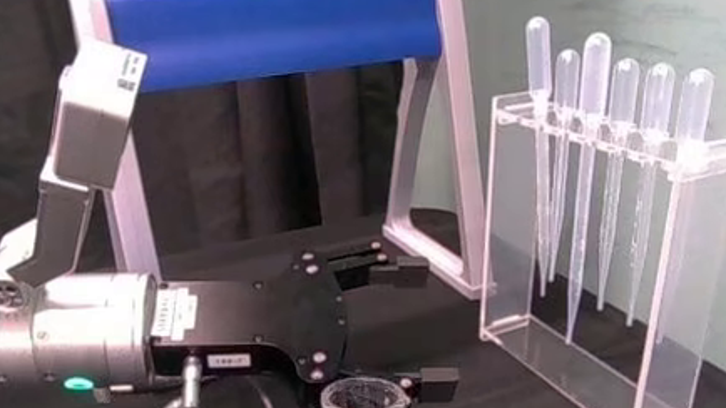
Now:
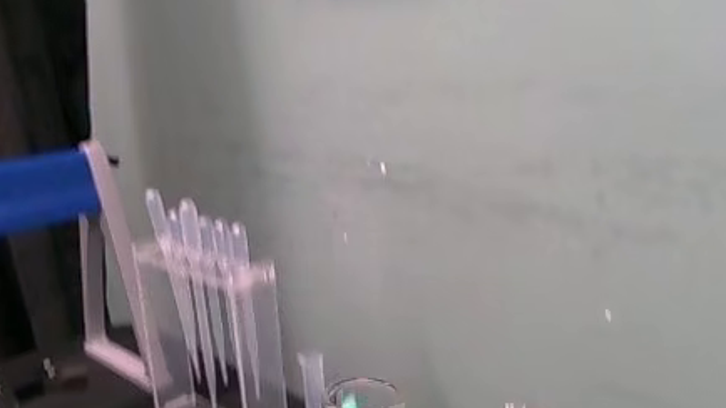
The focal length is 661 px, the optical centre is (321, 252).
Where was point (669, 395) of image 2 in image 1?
out of view
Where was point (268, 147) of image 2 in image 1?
[638, 3]
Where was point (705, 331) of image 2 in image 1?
out of view
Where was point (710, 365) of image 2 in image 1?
out of view
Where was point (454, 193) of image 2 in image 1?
out of view
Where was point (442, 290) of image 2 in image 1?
out of view
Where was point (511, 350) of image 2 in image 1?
out of view
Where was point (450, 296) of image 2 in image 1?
out of view
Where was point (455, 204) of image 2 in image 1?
out of view
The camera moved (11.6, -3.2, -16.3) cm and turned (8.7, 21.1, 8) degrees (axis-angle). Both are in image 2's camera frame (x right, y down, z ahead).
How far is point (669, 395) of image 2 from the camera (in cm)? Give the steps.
Same point in image 1: out of view, so can't triangulate
Estimated depth ≈ 68.3 cm
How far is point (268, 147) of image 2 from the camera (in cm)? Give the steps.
Same point in image 1: (638, 3)
Lens distortion: small
Without the rotation = (638, 3) rotated by (-8.7, -21.1, -8) degrees = (341, 109)
Disparity in x = 341 - 268 = 73 px
Pixels from centre = 341 - 321 = 20 px
Depth = (focal length * move right - pixels from centre * move ahead) / disparity = (661 * 11.6 - 20 * (-16.3)) / 73 = (7667.6 - (-326)) / 73 = 7993.6 / 73 = 109.5 cm
